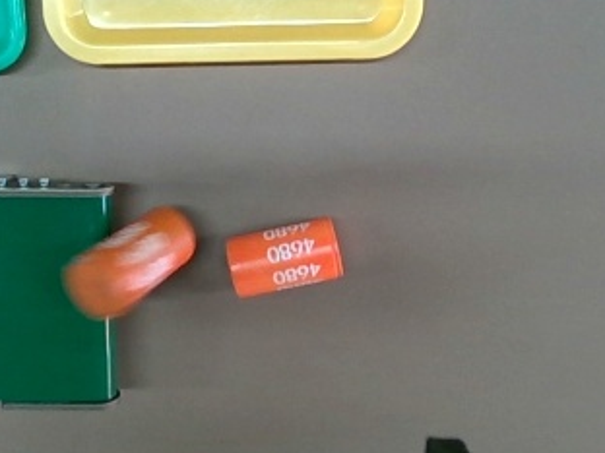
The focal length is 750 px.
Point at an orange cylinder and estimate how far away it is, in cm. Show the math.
Position in the image: (132, 262)
Edges: (74, 301), (191, 228)
Size in the image = √((191 - 74)² + (301 - 228)²) = 138 px
True size ≈ 9.8 cm
Depth = focal length · true size / size in the image = 750 · 9.8 / 138 = 53.3 cm
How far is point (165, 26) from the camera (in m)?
0.545
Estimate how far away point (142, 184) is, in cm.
56.9
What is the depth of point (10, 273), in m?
0.512
